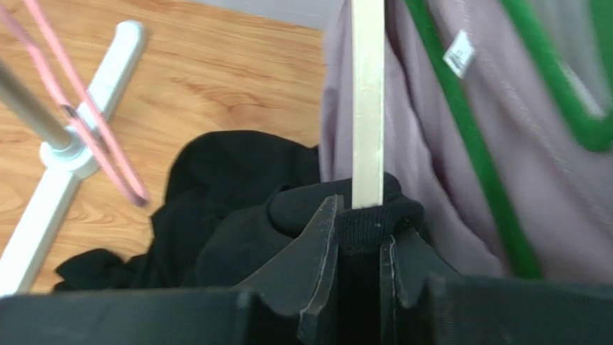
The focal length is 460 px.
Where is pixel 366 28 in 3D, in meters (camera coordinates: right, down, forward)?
(0.016, -0.039, 0.119)

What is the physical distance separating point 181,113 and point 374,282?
1.693 ft

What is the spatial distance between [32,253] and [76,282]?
0.07 meters

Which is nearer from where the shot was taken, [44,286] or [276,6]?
[44,286]

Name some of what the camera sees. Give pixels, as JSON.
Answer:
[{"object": "lilac garment", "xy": [506, 147]}, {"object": "cream hanger", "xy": [367, 53]}]

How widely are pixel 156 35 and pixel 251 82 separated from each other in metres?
0.15

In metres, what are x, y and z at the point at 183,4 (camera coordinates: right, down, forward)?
(-0.171, -0.237, 0.652)

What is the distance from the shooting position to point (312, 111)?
58.3 cm

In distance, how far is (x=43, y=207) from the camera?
515 mm

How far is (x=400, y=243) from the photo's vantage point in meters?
0.10

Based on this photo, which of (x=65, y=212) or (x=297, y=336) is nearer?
(x=297, y=336)

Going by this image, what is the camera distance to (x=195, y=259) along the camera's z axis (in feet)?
1.49

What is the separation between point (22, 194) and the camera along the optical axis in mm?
542

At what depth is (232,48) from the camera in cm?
62.2

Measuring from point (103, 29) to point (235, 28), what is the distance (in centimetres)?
17.3

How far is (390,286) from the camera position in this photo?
0.08 metres

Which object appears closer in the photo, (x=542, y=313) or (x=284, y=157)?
(x=542, y=313)

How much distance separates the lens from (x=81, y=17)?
0.64m
